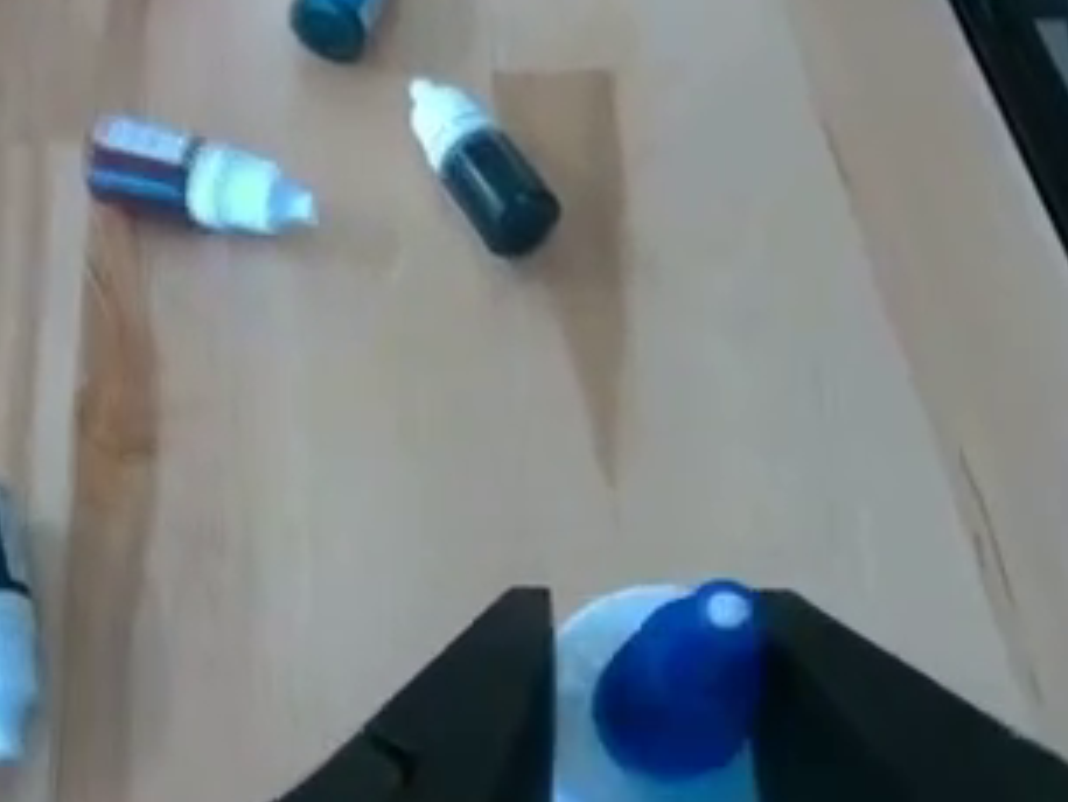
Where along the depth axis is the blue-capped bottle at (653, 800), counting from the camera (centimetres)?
10.2 centimetres
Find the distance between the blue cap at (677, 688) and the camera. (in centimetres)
9.5 centimetres
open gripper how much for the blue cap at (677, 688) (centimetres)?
1.4 centimetres
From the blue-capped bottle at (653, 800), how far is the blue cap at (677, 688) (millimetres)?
13 millimetres
